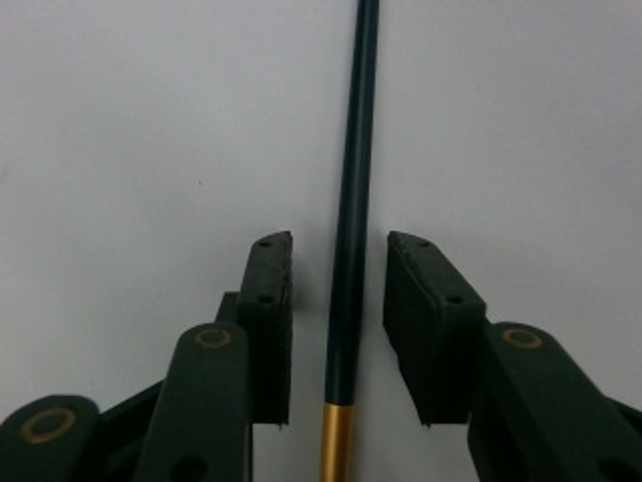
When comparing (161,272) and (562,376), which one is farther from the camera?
(161,272)

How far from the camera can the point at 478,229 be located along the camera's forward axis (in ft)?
0.362

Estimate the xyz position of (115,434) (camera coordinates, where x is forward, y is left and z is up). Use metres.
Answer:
(0.058, 0.028, -0.026)

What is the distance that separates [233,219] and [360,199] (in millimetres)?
32

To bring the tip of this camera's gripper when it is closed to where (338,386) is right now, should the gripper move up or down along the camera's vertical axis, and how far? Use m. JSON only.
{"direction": "down", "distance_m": 0.027}

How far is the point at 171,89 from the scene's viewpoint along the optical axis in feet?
0.355

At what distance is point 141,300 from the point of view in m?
0.108

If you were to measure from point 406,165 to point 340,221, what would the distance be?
0.071 ft

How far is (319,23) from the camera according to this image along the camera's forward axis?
0.109m

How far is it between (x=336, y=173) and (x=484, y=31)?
0.168 feet

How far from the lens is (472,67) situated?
110mm

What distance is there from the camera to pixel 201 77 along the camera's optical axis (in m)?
0.108

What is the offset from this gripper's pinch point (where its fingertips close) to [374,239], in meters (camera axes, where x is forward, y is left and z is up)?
(-0.003, -0.009, 0.009)

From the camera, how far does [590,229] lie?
11.1 centimetres

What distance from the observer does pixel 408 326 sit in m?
0.081

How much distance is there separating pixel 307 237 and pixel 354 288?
0.055 feet

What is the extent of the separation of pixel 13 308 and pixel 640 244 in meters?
0.159

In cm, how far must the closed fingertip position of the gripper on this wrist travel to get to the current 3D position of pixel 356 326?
1.4

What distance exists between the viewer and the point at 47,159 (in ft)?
0.352

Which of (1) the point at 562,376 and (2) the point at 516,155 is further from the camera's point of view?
(2) the point at 516,155

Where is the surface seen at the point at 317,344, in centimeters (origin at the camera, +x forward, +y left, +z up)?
(11.0, 0.1, -2.6)

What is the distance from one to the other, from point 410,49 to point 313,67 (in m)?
0.024

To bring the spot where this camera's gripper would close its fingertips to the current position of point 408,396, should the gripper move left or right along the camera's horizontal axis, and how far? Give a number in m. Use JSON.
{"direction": "right", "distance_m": 0.018}

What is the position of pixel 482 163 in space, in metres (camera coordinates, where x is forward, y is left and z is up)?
(0.110, -0.040, 0.019)
